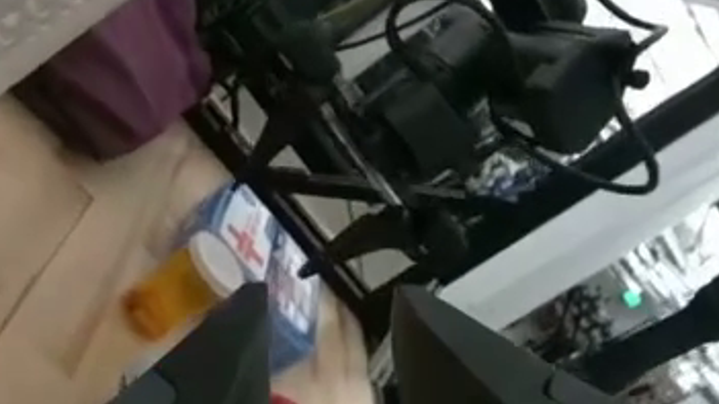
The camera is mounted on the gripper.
[request] Should the camera pan left to bring the white cap @ (x=216, y=261) to the centre of the shot?
[reply] yes
[request] From the camera's view, to which side is the white cap @ (x=216, y=261) displaced from the gripper, left or right?
[reply] left
